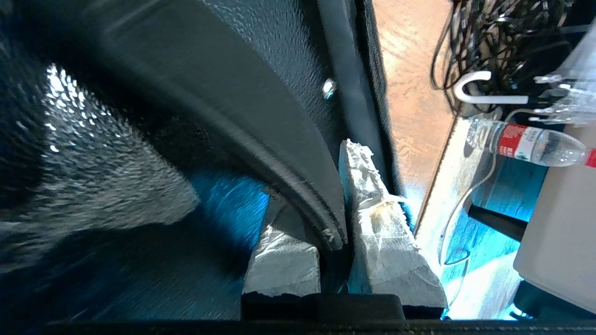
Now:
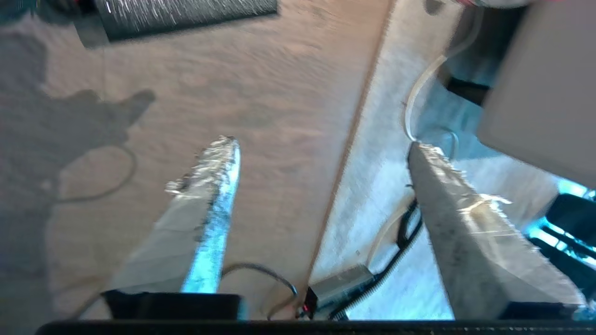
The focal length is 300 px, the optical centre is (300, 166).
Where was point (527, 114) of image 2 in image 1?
[570, 254]
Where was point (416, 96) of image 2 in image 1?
[450, 227]
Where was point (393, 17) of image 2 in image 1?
[443, 164]
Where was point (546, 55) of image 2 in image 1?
[579, 203]
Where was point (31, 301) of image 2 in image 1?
out of view
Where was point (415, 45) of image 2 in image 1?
[453, 183]
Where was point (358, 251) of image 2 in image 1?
out of view
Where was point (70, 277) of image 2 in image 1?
out of view
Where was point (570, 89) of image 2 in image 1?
out of view
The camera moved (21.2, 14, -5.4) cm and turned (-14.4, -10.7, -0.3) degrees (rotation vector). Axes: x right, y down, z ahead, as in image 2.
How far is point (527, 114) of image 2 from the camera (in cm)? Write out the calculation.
Match in image 1: (570, 254)
Lens distortion: small
Without the rotation = (570, 254) rotated by (14.4, 10.7, 0.3) degrees = (675, 188)
Disparity in x = 675 - 527 = 148 px
Pixels from centre = 675 - 300 = 375 px
Depth = (focal length * move right - pixels from centre * move ahead) / disparity = (300 * 21.2 - 375 * (-5.4)) / 148 = (6360 - (-2025)) / 148 = 8385 / 148 = 56.7 cm
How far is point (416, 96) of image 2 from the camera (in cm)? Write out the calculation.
Match in image 1: (450, 227)
Lens distortion: small
Without the rotation = (450, 227) rotated by (14.4, 10.7, 0.3) degrees = (524, 154)
Disparity in x = 524 - 416 = 108 px
Pixels from centre = 524 - 300 = 224 px
Depth = (focal length * move right - pixels from centre * move ahead) / disparity = (300 * 21.2 - 224 * (-5.4)) / 108 = (6360 - (-1209.6)) / 108 = 7569.6 / 108 = 70.1 cm
